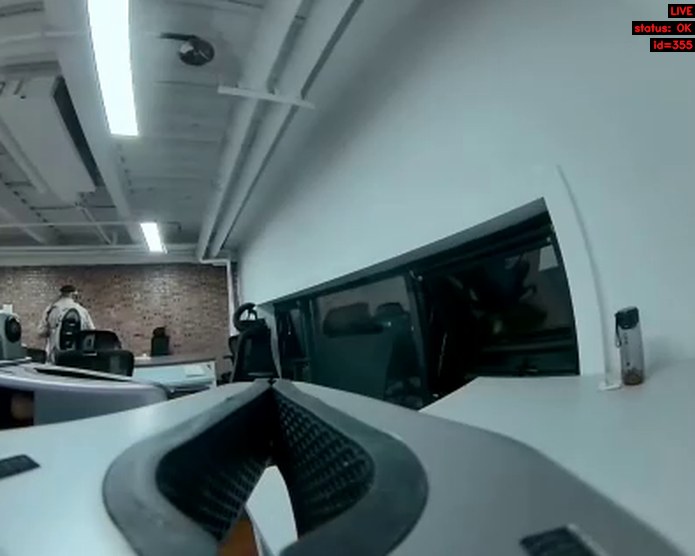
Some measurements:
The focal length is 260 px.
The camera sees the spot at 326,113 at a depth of 1.9m.
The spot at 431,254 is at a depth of 1.6m.
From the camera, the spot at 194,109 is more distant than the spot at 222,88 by 0.6m.
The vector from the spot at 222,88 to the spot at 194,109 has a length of 1.0m.
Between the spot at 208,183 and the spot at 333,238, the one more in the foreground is the spot at 333,238.
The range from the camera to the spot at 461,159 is 1.1m.
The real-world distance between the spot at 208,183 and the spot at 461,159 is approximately 2.9m.
